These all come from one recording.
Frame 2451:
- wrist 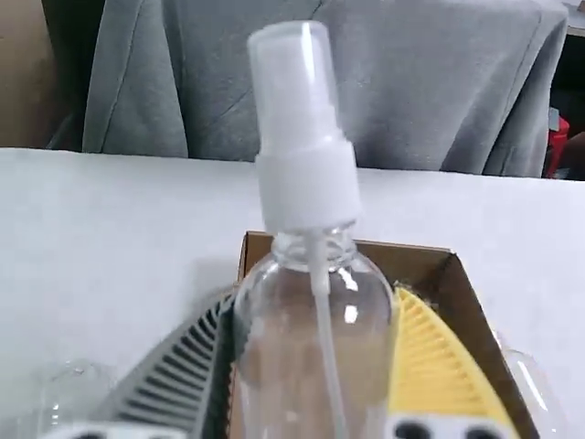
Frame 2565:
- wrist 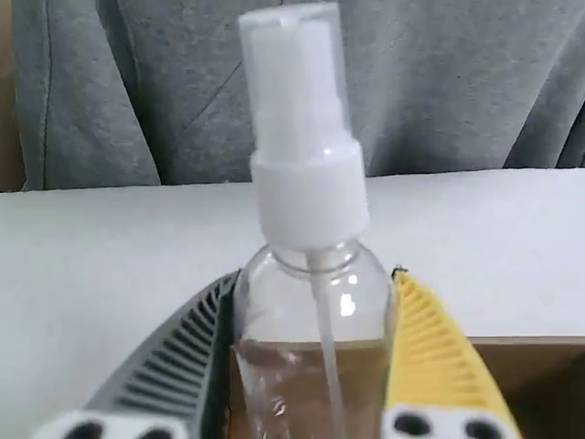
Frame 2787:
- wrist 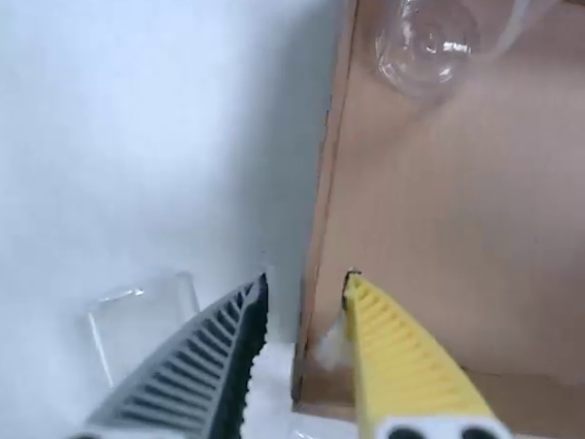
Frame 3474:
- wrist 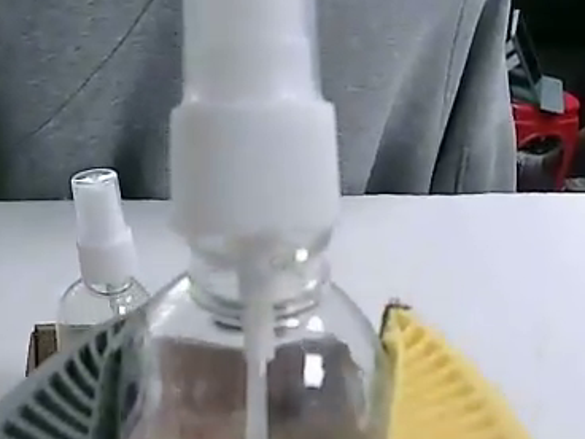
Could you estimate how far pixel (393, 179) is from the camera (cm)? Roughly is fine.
64
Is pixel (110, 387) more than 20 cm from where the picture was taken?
no
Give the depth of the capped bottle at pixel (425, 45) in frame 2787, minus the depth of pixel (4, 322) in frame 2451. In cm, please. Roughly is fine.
-11
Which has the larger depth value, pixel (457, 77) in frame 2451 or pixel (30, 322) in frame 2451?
pixel (457, 77) in frame 2451
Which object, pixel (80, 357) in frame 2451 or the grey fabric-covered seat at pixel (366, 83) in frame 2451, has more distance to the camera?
grey fabric-covered seat at pixel (366, 83) in frame 2451
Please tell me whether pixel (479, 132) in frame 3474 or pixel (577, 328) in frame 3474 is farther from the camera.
pixel (479, 132) in frame 3474
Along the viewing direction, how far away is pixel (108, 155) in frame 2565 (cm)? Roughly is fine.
39
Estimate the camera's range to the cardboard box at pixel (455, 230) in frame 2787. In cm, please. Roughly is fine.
17
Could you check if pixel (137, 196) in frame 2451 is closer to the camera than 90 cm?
yes
